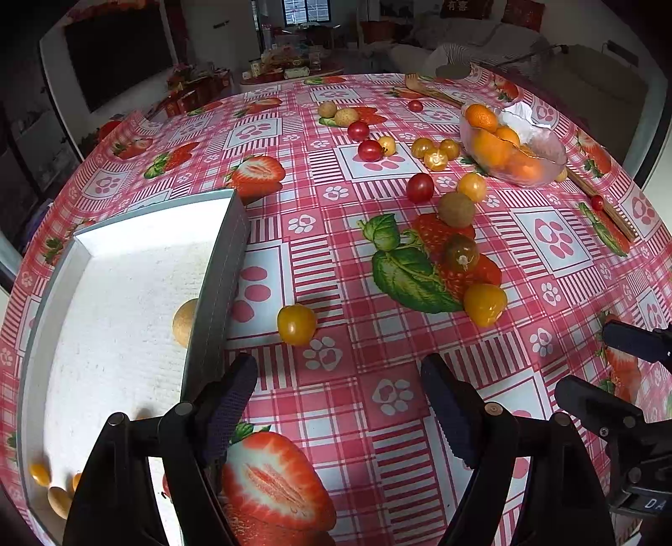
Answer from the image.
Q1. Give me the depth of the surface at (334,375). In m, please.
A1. 0.122m

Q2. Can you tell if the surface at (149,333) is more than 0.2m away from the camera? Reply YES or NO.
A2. NO

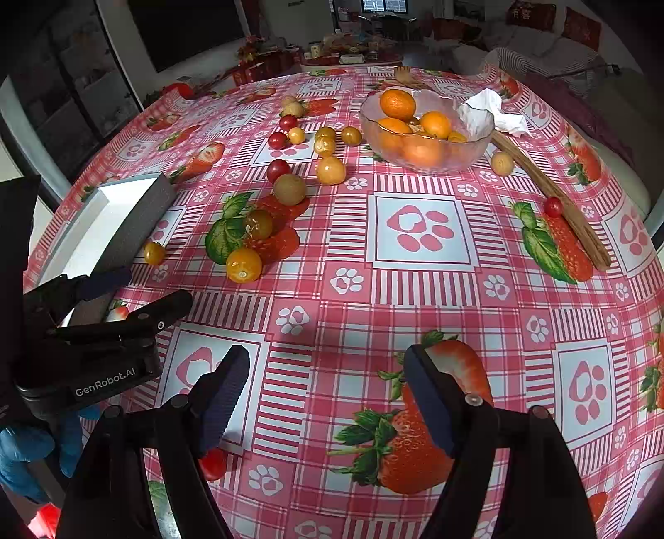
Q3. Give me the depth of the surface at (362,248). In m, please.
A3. 0.167m

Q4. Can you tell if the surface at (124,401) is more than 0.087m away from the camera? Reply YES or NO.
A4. YES

